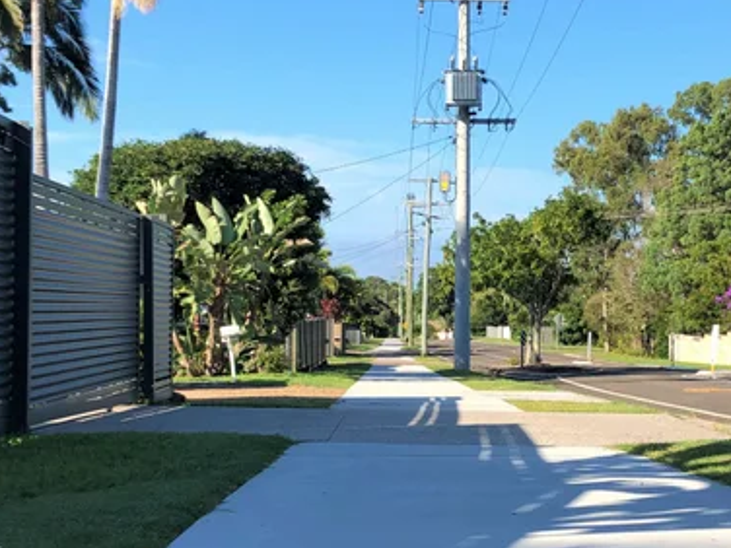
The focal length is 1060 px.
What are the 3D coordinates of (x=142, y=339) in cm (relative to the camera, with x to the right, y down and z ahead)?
(-381, 114, 1862)

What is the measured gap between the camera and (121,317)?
1767 centimetres

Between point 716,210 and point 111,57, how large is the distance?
42.3m

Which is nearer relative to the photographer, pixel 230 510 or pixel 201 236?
pixel 230 510

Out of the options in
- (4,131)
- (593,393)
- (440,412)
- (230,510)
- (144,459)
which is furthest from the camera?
(593,393)

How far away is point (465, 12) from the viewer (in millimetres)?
33260

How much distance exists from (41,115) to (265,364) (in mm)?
13631

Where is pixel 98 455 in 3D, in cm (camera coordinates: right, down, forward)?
(-258, 177, 1046)

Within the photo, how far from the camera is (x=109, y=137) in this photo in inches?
817

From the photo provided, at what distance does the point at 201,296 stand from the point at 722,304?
101ft

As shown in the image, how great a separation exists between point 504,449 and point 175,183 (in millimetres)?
15056

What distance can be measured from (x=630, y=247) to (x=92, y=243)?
53.7 metres

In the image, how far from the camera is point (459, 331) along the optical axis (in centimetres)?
3264

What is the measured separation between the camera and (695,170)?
57.8m

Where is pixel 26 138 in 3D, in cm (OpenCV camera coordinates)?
(-390, -155, 1266)

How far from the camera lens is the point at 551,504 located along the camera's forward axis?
8270 millimetres

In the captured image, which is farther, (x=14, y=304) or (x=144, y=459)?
(x=14, y=304)

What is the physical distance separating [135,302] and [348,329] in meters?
57.2

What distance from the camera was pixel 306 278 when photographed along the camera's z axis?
30.5 meters

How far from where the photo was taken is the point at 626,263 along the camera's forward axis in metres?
63.1

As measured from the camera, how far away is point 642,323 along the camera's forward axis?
60.2 m

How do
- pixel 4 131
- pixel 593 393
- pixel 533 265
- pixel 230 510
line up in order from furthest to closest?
pixel 533 265 → pixel 593 393 → pixel 4 131 → pixel 230 510

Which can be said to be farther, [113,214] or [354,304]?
[354,304]
